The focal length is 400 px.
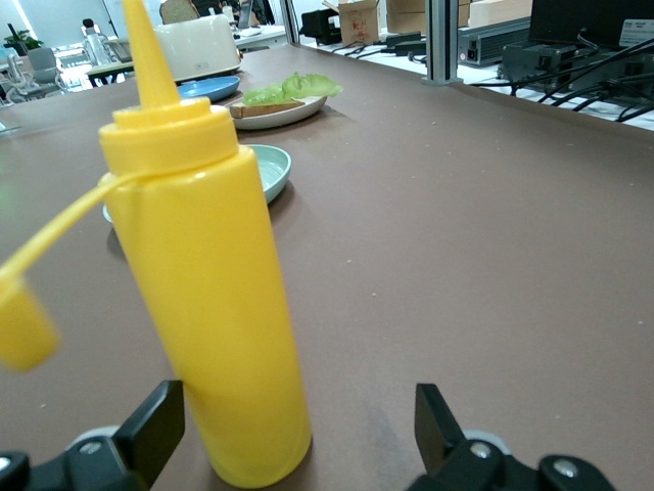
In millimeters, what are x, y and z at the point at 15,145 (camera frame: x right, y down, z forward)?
(-685, -221, 855)

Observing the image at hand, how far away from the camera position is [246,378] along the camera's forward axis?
0.425ft

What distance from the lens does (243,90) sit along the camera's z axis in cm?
97.2

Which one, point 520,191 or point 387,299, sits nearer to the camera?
point 387,299

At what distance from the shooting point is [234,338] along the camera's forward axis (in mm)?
119

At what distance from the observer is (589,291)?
0.236 m

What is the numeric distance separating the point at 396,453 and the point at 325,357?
0.068 metres

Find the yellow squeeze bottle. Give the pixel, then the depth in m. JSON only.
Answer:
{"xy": [209, 307], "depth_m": 0.112}

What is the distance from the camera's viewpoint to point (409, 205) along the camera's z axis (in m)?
0.359

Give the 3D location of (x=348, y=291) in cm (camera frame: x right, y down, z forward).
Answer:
(1.3, 3.0, 27.1)

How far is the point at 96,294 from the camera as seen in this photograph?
0.318 meters

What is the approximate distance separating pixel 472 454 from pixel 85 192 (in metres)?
0.575

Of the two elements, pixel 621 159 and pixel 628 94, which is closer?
pixel 621 159

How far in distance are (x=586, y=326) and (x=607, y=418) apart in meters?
0.057

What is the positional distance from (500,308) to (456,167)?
215 mm

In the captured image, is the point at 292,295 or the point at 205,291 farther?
the point at 292,295

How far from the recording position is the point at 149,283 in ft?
0.359

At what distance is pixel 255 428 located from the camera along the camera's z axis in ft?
0.469
